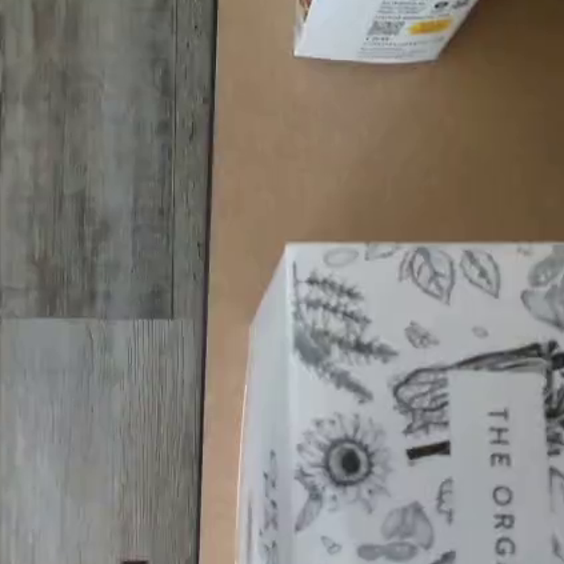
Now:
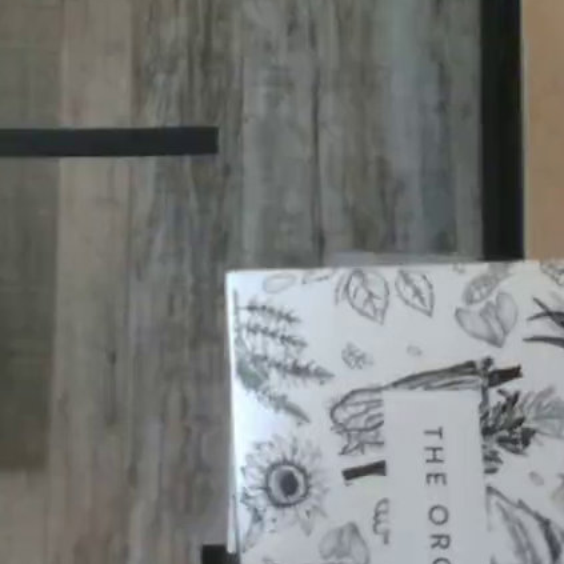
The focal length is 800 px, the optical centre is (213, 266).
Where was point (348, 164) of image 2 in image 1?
[38, 200]
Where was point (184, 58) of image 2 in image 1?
out of view
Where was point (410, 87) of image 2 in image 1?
[123, 100]
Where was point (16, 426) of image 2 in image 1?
out of view
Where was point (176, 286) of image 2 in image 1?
out of view
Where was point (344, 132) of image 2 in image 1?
[35, 158]
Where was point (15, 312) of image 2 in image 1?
out of view
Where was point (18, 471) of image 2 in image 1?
out of view
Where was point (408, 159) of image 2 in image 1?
[118, 193]
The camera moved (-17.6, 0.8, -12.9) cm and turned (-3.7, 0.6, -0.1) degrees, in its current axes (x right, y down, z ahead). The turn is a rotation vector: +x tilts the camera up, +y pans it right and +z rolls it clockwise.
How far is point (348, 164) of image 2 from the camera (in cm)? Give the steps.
Same point in image 1: (38, 200)
Lens distortion: small
With the camera's turn undone = (38, 200) rotated by (3.7, -0.6, 0.1) degrees = (28, 147)
Parallax in x = 28 - 348 = -320 px
Pixels from centre = 28 - 213 = -185 px
Depth = (focal length · move right - pixels from centre · move ahead) / parallax = (800 · (-17.6) - (-185) · (-12.9)) / (-320) = (-14080 - 2386.5) / (-320) = -16466.5 / (-320) = 51.5 cm
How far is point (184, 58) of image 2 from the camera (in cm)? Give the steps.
Same point in image 1: out of view, so can't triangulate
Estimated depth ≈ 52.3 cm
